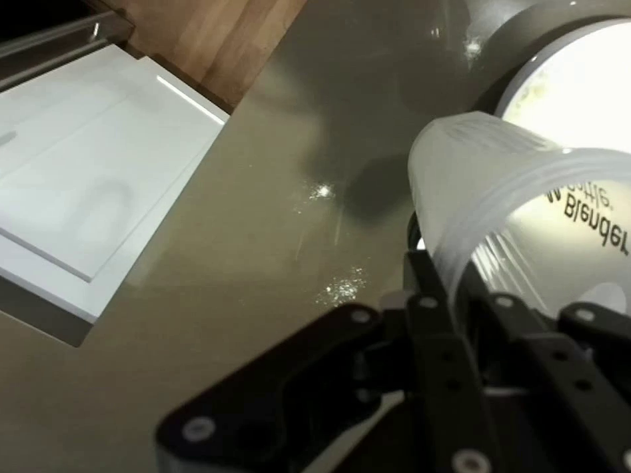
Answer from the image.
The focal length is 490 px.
**Give me the depth of the spot at pixel column 36, row 302. Report lengths in mm. Number only.**
618

**When you look at this picture and think about how far things are from the camera, which would you say is nearer, the spot at pixel column 186, row 280 or the spot at pixel column 178, row 37?**
spot at pixel column 186, row 280

**The spot at pixel column 202, row 96 is it farther from camera than the spot at pixel column 283, row 66? Reply YES or NO.**
YES

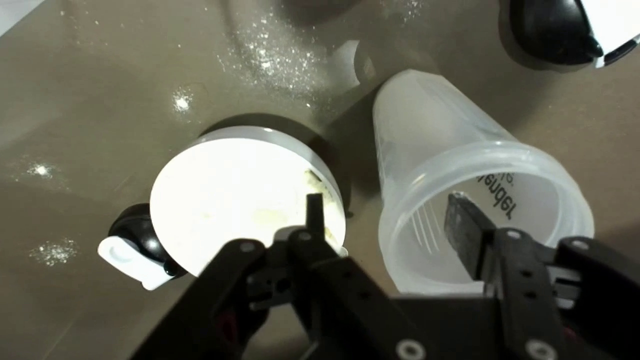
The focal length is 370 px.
**Give me the depth of the spot at pixel column 442, row 47. Report lengths in mm. Number only.**
300

**When you look at this picture and think about how far things are from the camera, which would you say is nearer, the spot at pixel column 368, row 74 or the spot at pixel column 137, row 152?**
spot at pixel column 368, row 74

**The spot at pixel column 354, row 193 is it farther from camera than the spot at pixel column 234, row 48? Reply YES or NO.**
YES

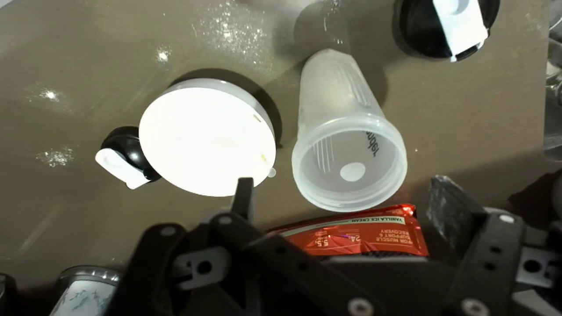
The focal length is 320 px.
**Give me the depth of the spot at pixel column 247, row 240. Report lengths in mm. Number only.**
102

**When you look at this picture and think about how far things are from the camera, which would you say is nearer, the spot at pixel column 178, row 27 or the spot at pixel column 55, row 292?**
spot at pixel column 178, row 27

**The spot at pixel column 383, row 69 is it farther from camera than the spot at pixel column 108, row 237? Reply YES or NO.**
NO

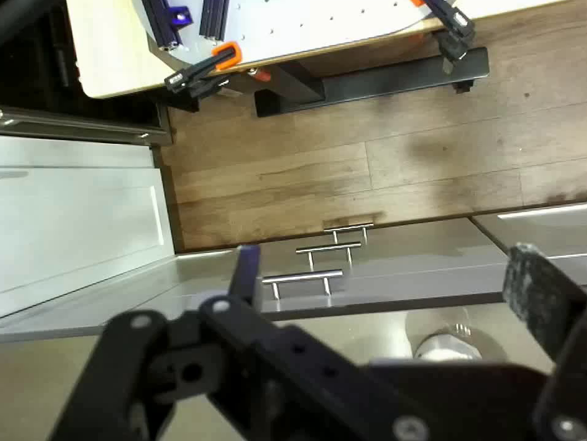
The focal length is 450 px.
**Give me the depth of the spot at pixel column 478, row 204. Report lengths in mm. Number only.**
1338

**When you look at this picture and think about how far things are from the camera, which would you say is nearer, the spot at pixel column 347, row 280 or the spot at pixel column 267, row 113?**
spot at pixel column 347, row 280

**The spot at pixel column 94, row 214 is it farther from camera than the spot at pixel column 98, row 414? Reply YES or NO.**
YES

